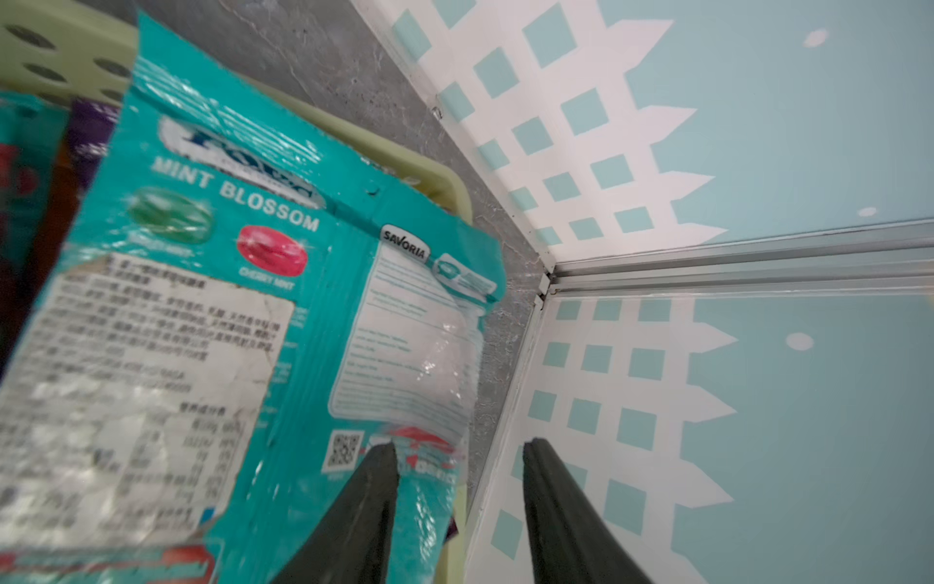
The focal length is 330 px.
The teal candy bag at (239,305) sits 90 mm from the camera.
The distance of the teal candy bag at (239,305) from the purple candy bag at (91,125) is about 77 mm.
